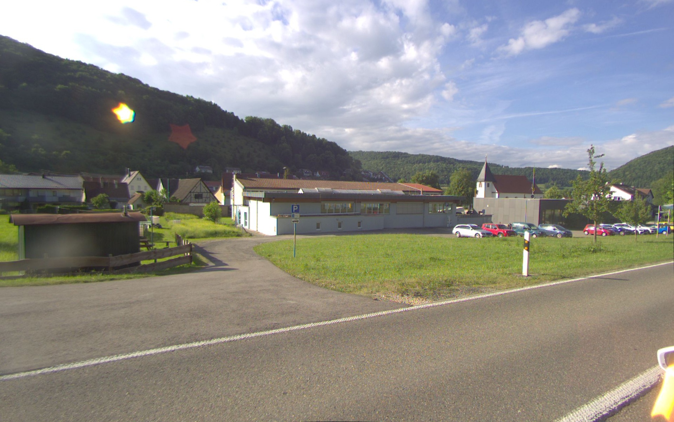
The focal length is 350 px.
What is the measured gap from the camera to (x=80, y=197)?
7759 cm

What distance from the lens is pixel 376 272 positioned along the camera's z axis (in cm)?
1053

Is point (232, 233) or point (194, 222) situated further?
point (194, 222)

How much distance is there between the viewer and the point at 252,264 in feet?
44.4

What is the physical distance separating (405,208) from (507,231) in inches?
634

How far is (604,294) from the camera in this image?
21.2ft

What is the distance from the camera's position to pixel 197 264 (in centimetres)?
1391

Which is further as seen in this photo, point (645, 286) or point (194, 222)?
point (194, 222)

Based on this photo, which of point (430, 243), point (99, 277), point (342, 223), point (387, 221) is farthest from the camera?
point (387, 221)

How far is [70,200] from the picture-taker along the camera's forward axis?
77300 millimetres

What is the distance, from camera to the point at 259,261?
15.4 metres

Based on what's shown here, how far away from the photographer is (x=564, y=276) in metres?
8.26

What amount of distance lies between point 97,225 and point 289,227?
95.4 feet

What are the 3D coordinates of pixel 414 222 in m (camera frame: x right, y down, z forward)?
(11.36, 1.36, 52.76)

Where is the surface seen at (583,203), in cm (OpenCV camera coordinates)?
(1941, -77, 2755)

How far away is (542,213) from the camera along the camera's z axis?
62669 mm

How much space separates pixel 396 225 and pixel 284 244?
28.5 metres

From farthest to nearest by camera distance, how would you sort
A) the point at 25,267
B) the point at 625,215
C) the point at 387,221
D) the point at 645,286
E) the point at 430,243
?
1. the point at 387,221
2. the point at 625,215
3. the point at 430,243
4. the point at 25,267
5. the point at 645,286

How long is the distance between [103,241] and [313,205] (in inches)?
1317

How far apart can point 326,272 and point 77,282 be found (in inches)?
251

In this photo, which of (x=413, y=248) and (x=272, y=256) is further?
(x=413, y=248)

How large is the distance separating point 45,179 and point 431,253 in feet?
300

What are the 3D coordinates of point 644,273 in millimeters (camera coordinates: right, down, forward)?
(7893, 1482, 8956)
